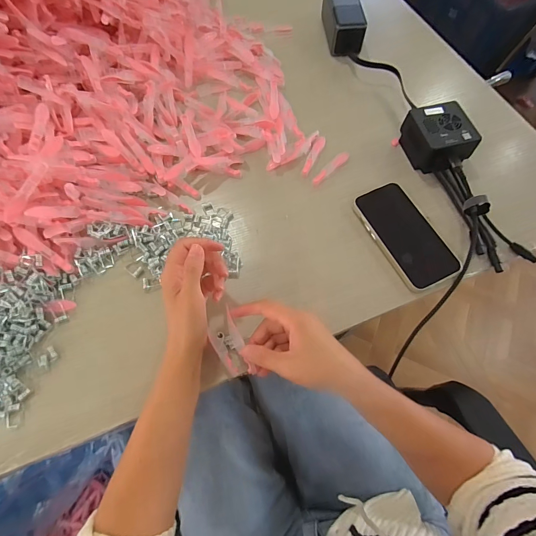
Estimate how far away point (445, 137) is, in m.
0.425
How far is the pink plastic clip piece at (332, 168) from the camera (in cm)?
45.9
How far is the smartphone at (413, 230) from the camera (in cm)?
40.9
